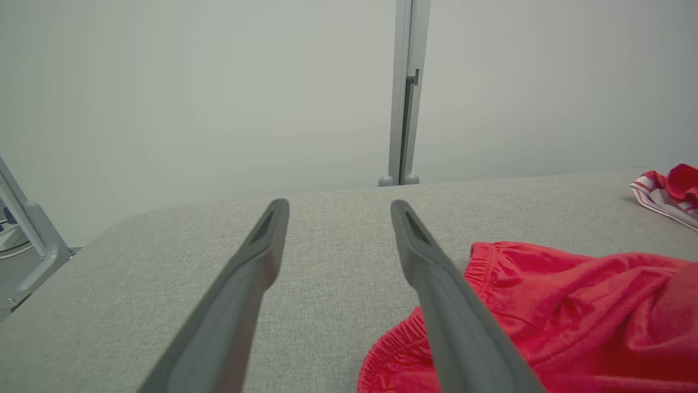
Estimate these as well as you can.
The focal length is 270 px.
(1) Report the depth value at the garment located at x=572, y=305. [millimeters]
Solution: Approximately 181 millimetres.
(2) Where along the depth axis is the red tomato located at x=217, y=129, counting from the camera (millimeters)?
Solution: Can't see any red tomato.
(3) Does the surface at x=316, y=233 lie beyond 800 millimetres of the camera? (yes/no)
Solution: No.
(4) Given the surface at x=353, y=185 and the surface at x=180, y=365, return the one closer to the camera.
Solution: The surface at x=180, y=365.
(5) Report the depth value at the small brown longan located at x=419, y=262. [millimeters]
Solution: Not in the image.
